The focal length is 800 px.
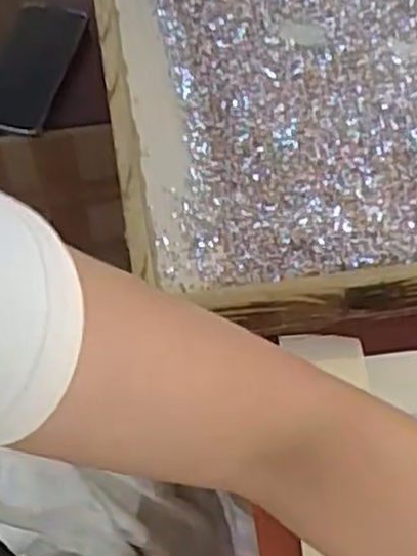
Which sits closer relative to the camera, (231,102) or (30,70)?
(231,102)

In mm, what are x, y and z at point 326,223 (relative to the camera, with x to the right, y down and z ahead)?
(76, -34, 528)

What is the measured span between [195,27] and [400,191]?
0.20 m

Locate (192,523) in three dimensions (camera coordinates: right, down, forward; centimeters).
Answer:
(-1.3, 19.7, 62.3)

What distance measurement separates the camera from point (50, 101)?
0.83m

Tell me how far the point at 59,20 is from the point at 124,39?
10.28 inches

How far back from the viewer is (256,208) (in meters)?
0.54

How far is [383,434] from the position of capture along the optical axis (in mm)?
329

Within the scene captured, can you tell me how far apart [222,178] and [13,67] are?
1.267 ft

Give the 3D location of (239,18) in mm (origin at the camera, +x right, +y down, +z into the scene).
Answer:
(22, -190, 619)

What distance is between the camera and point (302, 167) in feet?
1.82

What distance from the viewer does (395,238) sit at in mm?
523

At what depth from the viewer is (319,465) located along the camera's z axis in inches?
12.71

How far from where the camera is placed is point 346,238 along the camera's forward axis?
20.51 inches

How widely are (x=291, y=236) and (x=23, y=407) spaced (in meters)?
0.31

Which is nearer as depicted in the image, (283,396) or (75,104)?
(283,396)

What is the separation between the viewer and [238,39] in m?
0.61

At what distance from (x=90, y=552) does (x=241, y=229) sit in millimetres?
254

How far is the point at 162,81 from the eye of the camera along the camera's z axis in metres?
0.59

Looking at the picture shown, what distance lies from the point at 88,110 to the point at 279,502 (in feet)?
1.83

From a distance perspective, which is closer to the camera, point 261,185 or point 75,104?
point 261,185

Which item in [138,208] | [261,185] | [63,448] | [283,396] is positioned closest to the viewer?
[63,448]

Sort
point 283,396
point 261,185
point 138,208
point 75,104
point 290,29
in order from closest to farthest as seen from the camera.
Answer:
1. point 283,396
2. point 138,208
3. point 261,185
4. point 290,29
5. point 75,104
